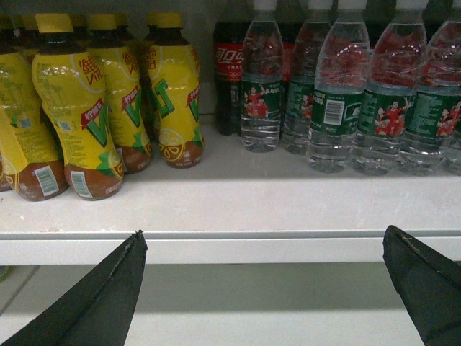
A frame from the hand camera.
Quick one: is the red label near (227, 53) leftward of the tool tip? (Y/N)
Y
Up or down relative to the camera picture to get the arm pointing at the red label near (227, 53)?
up
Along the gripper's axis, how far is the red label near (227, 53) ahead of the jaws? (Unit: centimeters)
roughly 42 cm
